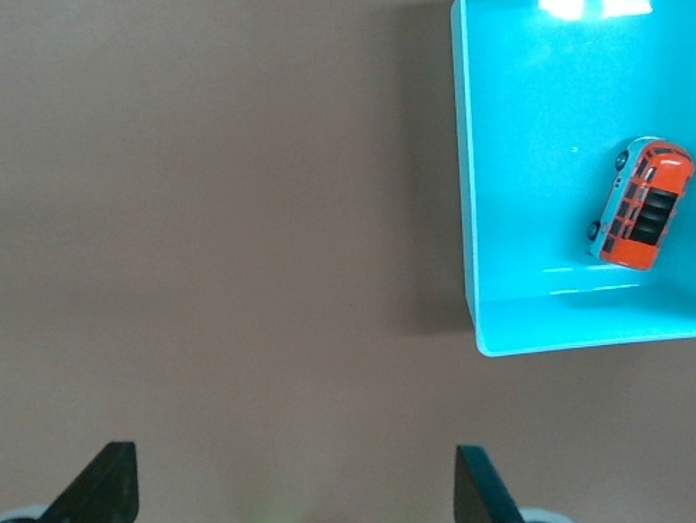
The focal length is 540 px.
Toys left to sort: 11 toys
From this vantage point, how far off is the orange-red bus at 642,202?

49.8 cm

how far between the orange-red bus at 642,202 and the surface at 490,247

14.4 cm

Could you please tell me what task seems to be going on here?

The gripper seems to be moving a toy vehicle into or out of a container.

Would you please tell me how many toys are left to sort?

11 toys

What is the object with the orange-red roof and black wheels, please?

A toy bus

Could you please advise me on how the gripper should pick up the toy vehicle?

Line the fingers up across its narrow width and grip its sides gently, taking care not to hit the container walls.

